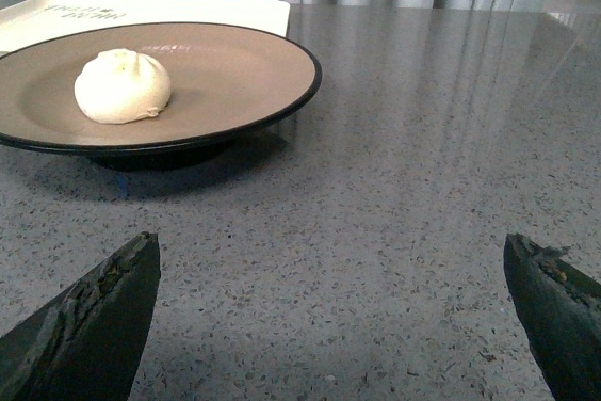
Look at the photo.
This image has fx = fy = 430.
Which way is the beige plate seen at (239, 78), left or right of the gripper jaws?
left
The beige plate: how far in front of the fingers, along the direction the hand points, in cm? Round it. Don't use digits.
twenty-four centimetres
